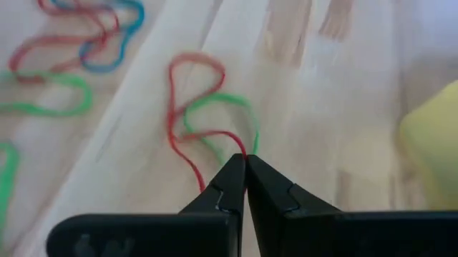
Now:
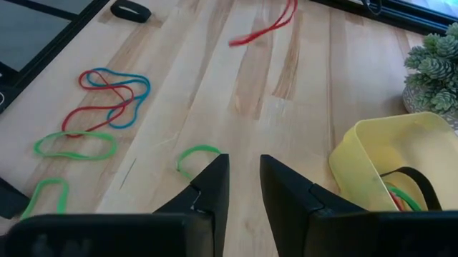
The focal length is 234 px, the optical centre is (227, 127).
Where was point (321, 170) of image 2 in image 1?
[387, 140]
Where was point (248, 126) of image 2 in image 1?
[285, 75]
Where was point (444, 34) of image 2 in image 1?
out of view
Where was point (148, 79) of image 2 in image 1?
[141, 1]
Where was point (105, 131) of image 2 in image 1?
[77, 75]
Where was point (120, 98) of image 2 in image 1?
[99, 27]
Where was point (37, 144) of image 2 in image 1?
out of view
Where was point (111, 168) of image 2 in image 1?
[84, 128]
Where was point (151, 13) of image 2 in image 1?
out of view
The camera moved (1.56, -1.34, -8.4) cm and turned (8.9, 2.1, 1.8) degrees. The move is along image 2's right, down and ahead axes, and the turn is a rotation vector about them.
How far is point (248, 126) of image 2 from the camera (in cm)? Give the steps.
Match in image 1: (285, 75)
Lens distortion: small
Corrected for the turn = (285, 75) rotated by (-8.9, -2.1, -1.8) degrees = (274, 111)
Parallax in x = 274 - 248 = 26 px
Pixels from centre = 274 - 227 = 47 px
Depth = (focal length · move right - pixels from centre · move ahead) / parallax = (234 · 1.56 - 47 · (-8.4)) / 26 = (365.04 - (-394.8)) / 26 = 759.84 / 26 = 29.2 cm
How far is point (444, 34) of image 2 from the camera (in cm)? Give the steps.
Match in image 1: out of view, so can't triangulate
Estimated depth ≈ 46.7 cm
